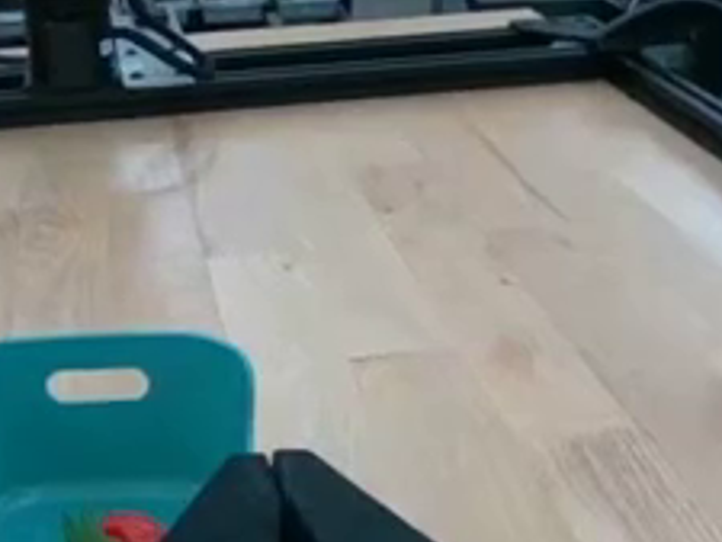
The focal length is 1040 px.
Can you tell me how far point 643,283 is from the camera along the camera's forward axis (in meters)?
0.513

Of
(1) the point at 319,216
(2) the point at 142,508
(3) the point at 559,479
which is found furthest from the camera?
(1) the point at 319,216

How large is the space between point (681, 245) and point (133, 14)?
397 millimetres

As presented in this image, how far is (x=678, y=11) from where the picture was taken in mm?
763

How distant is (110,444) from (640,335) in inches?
9.39

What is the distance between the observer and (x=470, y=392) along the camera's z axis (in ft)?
1.406

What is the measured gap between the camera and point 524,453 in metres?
0.395

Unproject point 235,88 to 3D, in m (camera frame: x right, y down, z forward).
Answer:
(-0.087, -0.123, 0.706)

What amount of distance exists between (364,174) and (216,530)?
0.540m

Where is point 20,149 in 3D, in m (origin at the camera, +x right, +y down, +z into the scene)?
(-0.216, -0.078, 0.639)

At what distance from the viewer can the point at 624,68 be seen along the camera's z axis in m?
0.760

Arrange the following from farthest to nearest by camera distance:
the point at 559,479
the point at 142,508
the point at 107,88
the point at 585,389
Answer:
1. the point at 107,88
2. the point at 585,389
3. the point at 559,479
4. the point at 142,508

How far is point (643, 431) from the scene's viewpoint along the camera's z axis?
0.411 m

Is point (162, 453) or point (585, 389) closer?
point (162, 453)

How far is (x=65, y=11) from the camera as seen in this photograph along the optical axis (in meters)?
0.660

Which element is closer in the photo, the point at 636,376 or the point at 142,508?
the point at 142,508

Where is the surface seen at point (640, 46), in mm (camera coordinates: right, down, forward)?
(185, -153, 767)

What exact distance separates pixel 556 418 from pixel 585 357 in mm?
47

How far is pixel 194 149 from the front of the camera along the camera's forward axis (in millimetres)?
645

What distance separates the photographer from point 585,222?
1.875 feet

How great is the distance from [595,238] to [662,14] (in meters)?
0.276

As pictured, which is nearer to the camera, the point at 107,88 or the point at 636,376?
the point at 636,376

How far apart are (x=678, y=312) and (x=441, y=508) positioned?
0.178 m
